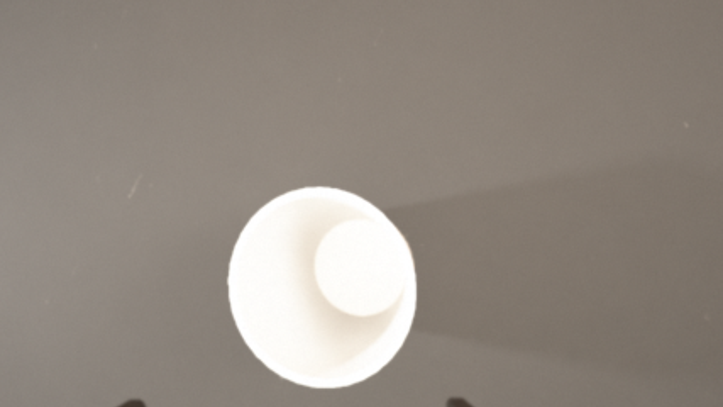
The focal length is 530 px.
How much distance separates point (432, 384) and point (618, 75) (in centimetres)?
19.2

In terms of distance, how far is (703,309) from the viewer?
273 mm

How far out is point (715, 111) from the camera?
0.271m

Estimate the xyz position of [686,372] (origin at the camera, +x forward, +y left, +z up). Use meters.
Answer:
(0.275, -0.157, -0.081)

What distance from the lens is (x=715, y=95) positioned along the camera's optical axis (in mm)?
271

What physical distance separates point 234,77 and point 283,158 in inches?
2.51

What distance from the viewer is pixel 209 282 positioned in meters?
0.337

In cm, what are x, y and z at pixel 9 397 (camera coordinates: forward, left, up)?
(37.5, 25.3, -13.8)

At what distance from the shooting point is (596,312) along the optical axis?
28.4 cm

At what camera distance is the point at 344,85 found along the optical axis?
317 millimetres

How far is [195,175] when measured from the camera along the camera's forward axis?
340 mm

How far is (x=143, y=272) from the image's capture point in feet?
1.146

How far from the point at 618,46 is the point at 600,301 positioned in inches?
5.18

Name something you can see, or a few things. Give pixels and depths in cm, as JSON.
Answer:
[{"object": "cup", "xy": [322, 287], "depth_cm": 31.5}]
